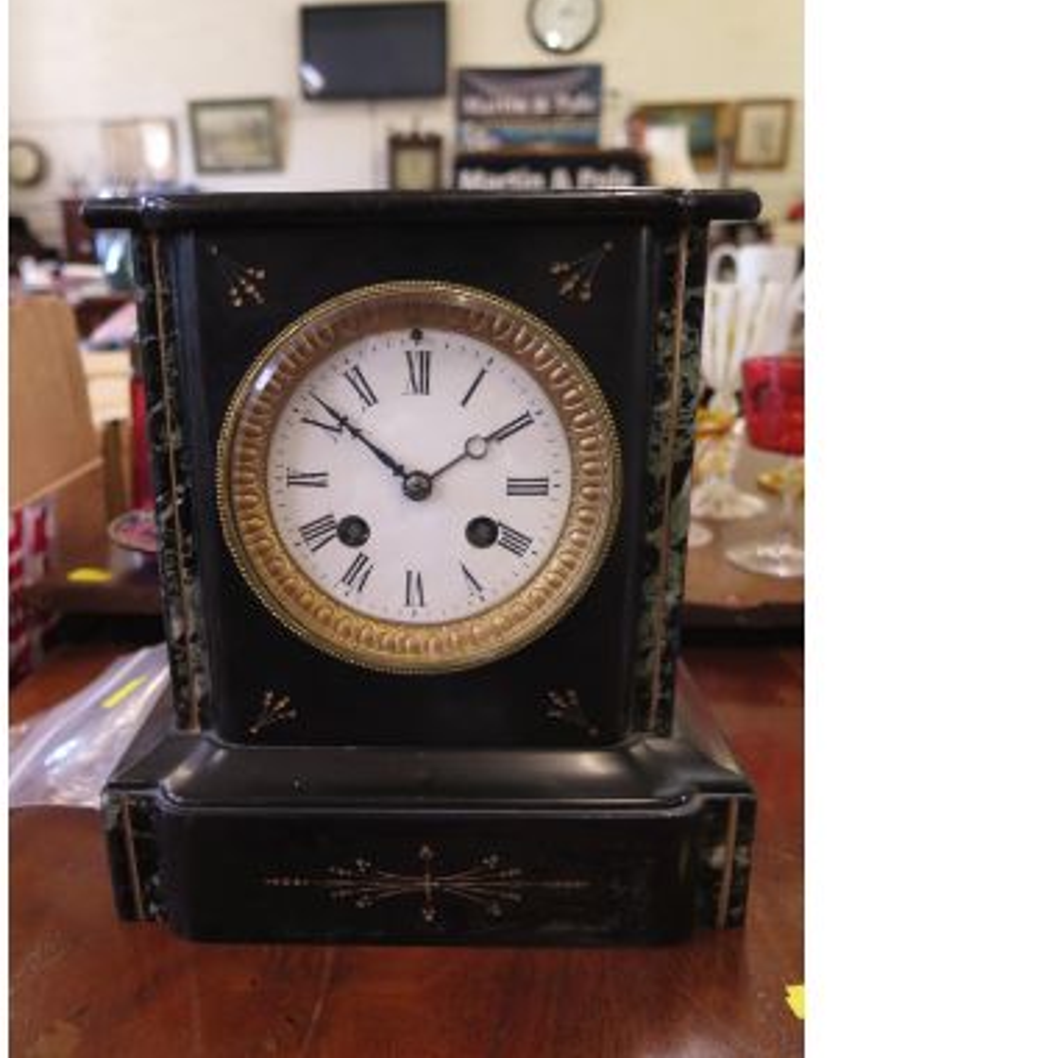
true length of the clock top molding located at 419,210: 21.9 cm
the clock base molding located at 432,842 maximum length: 22.4 cm
the white enamel dial located at 419,474 measured width: 10.5 cm
the black slate clock case located at 460,747 length estimate: 25.8 cm
